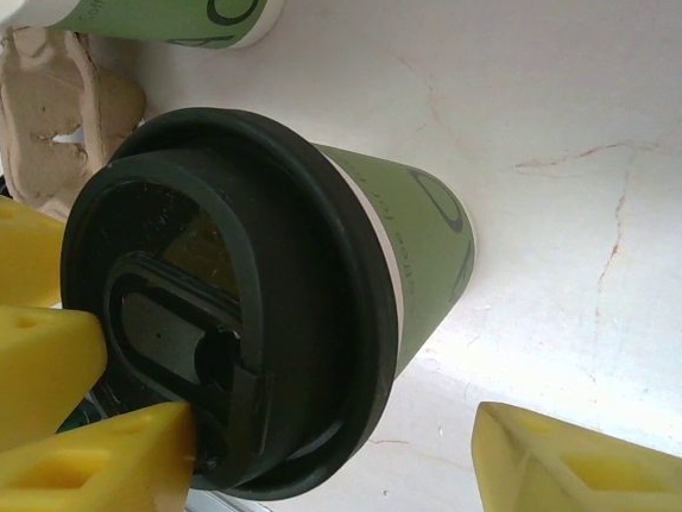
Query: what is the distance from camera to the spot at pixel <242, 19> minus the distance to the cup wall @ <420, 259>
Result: roughly 8.2 cm
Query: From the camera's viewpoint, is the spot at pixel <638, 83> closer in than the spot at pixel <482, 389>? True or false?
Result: true
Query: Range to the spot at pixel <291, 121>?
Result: roughly 22.1 cm
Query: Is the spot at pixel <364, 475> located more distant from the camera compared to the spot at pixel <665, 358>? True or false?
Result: true
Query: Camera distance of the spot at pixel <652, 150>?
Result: roughly 15.1 cm
